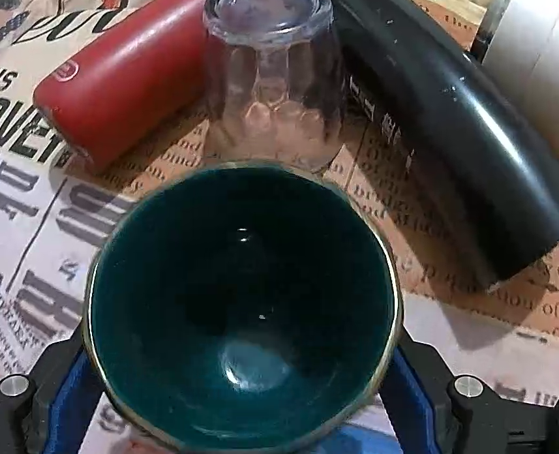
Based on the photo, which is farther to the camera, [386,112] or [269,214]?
[386,112]

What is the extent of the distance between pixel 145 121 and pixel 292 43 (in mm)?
93

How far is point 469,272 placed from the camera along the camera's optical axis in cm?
17.6

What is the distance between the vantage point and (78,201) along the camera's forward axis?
0.203 metres

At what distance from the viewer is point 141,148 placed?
0.707 feet

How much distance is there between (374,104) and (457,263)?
0.084m

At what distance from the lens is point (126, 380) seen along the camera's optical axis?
0.087 m

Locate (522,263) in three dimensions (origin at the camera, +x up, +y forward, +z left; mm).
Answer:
(-14, 128, -89)

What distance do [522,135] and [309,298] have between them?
0.105 m

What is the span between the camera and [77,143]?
16.9 centimetres

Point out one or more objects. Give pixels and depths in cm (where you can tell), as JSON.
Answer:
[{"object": "red flask", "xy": [124, 79], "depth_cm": 17.2}, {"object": "clear glass", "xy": [274, 79]}, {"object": "dark teal cup", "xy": [244, 314], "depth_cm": 12.6}, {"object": "black flask", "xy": [450, 138], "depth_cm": 14.7}]

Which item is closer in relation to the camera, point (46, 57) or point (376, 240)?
point (376, 240)

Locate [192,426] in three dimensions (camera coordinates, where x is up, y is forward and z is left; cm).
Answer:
(-5.0, 8.9, 2.0)

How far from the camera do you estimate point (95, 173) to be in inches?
8.30

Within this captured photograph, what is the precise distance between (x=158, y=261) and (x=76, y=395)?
4.3 centimetres

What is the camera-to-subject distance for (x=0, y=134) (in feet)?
0.768

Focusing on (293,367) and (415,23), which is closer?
(293,367)

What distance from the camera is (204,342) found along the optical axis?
0.399ft
